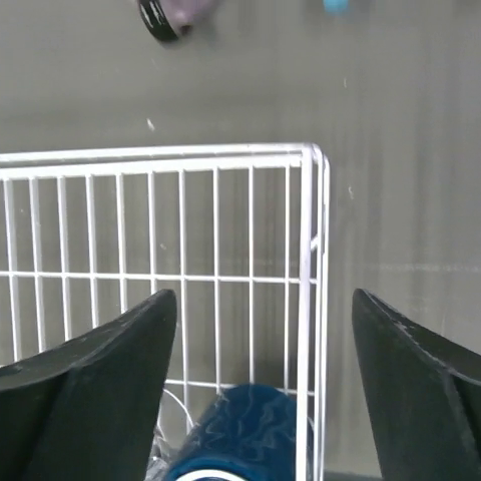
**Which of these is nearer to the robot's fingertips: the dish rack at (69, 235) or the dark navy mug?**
dark navy mug

